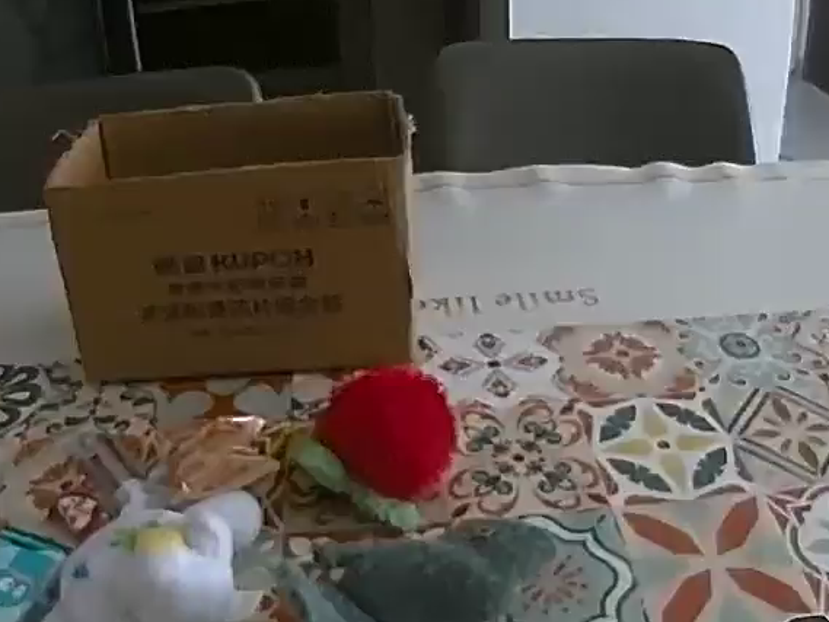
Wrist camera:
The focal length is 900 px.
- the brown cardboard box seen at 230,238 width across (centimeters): 22.4
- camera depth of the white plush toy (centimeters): 39.1
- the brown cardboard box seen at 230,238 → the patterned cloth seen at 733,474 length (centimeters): 33.9
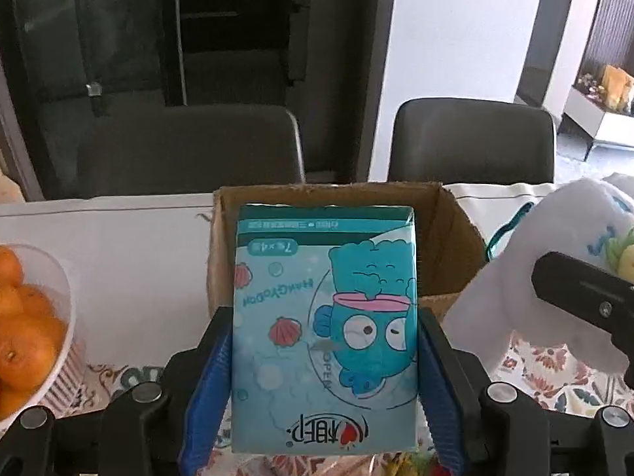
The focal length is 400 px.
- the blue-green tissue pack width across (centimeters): 4.9
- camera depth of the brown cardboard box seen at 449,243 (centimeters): 39.8
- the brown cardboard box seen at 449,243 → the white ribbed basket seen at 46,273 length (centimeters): 46.4
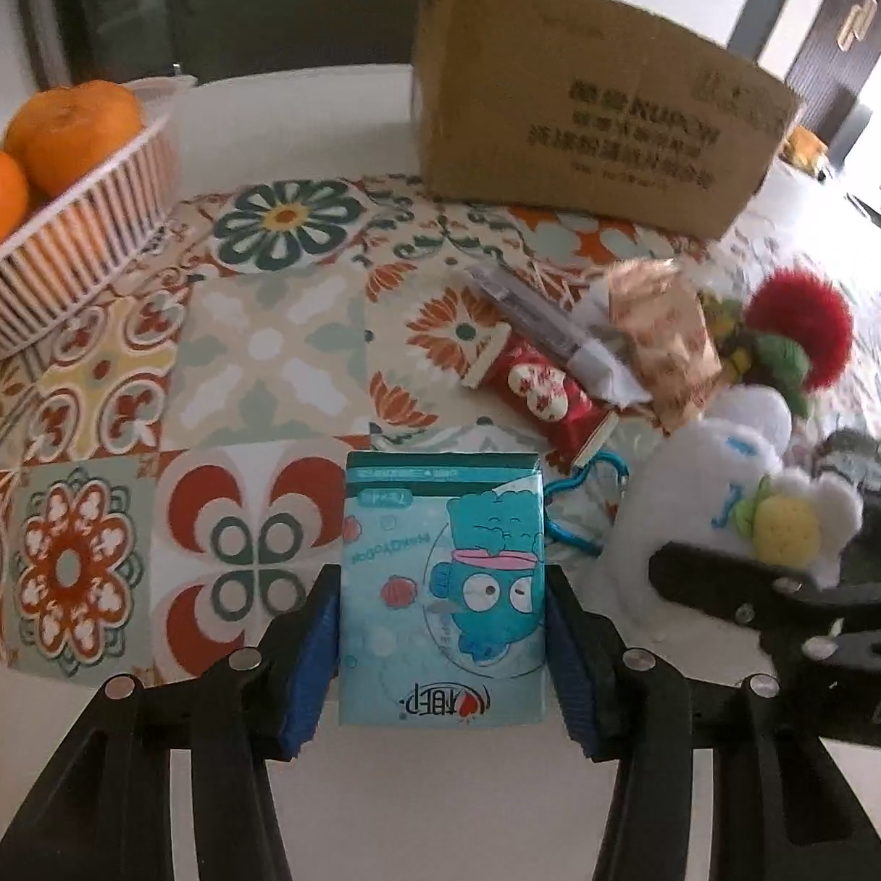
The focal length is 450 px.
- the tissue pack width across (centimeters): 4.9
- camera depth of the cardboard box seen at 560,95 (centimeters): 16.5
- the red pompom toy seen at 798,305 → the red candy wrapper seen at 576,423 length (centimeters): 15.4
